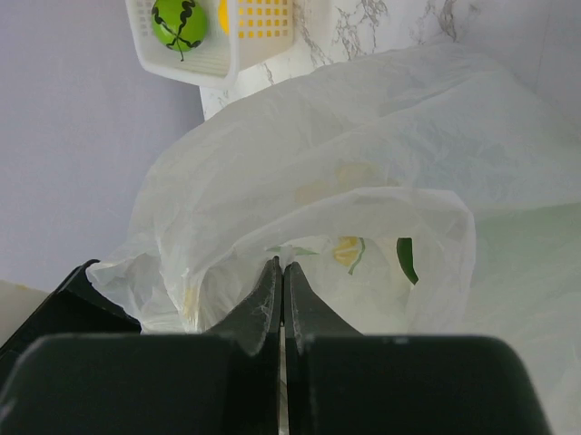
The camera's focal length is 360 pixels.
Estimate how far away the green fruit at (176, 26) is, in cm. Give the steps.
Real span ≈ 8.0 cm
Opposite edges: (152, 26), (206, 26)
Apparent span = 206 − 152 = 54 px
Distance = focal length × real span / apparent span = 360 × 8.0 / 54 = 53.3 cm
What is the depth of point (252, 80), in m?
0.527
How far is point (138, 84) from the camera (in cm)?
67.5
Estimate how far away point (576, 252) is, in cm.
25.1
